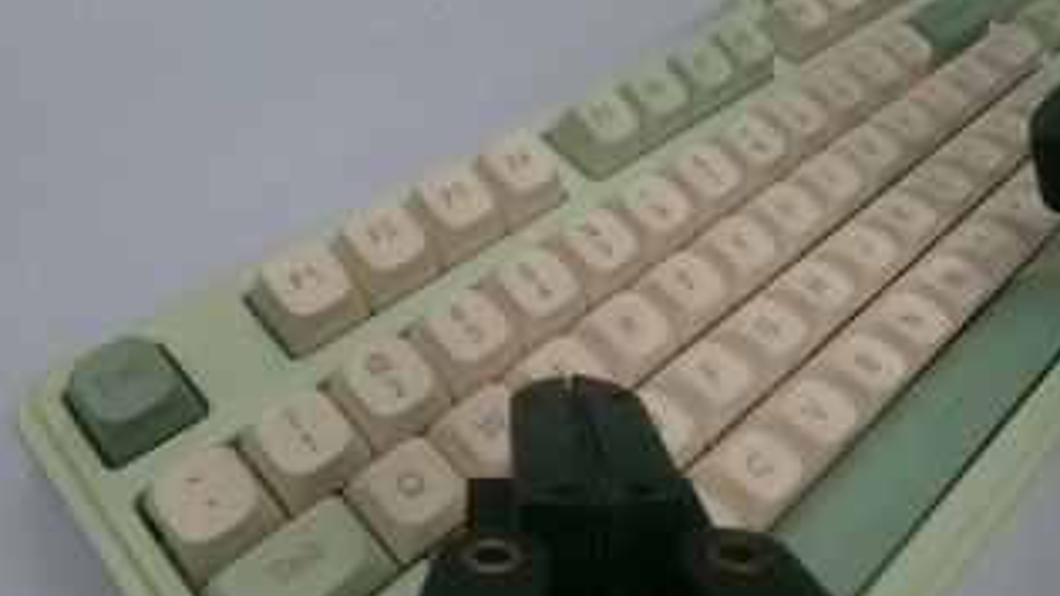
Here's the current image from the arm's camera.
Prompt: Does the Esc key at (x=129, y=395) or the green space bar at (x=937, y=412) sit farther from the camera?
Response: The green space bar

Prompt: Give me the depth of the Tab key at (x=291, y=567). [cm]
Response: ~11.8 centimeters

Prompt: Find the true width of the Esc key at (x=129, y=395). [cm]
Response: ~2.0 centimeters

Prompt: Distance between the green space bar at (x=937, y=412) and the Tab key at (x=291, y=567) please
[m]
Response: ~0.128 meters

